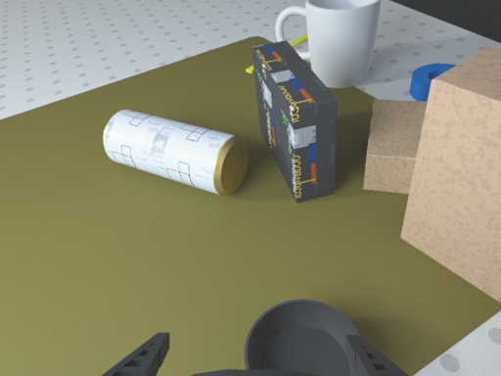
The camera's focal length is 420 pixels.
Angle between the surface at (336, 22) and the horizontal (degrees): 88
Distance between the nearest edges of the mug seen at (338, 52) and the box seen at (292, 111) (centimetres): 8.2
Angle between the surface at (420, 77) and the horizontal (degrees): 1
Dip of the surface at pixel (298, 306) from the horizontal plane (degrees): 82
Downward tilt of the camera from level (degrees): 41
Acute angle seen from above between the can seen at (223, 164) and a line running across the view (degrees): 30
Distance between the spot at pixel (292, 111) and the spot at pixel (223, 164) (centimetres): 7.6
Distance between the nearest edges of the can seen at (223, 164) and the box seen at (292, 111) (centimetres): 2.7
